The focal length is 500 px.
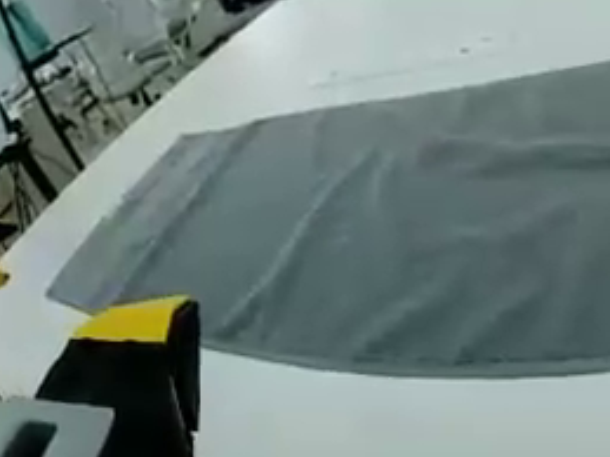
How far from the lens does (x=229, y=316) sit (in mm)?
406

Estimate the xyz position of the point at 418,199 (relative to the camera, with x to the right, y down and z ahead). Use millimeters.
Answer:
(93, -24, 407)

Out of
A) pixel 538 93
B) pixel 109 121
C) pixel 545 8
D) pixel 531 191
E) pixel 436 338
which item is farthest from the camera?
pixel 109 121

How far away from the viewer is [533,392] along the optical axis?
0.243 meters

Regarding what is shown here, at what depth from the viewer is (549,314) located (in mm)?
270

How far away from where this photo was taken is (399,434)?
26.6 centimetres

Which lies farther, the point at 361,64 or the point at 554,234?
the point at 361,64

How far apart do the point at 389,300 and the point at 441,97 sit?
0.886 feet

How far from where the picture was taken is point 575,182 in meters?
0.330

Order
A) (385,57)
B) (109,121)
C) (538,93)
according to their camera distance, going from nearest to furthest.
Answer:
(538,93), (385,57), (109,121)

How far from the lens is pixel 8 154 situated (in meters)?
0.804

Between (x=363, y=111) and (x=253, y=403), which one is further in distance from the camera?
(x=363, y=111)

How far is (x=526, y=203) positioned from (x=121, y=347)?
319 mm

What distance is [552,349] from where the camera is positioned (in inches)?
10.01

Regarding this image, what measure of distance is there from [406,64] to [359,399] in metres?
0.467

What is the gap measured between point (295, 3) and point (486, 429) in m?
1.196

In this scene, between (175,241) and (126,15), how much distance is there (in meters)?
3.450

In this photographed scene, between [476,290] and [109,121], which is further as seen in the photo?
[109,121]

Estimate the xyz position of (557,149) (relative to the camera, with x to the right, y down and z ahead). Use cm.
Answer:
(20.4, -5.9, 36.6)

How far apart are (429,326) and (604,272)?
11.4cm

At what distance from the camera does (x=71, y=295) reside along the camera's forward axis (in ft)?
1.796

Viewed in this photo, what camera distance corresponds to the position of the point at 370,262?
0.379m

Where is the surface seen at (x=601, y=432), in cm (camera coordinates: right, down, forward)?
(13.5, 11.4, 20.6)
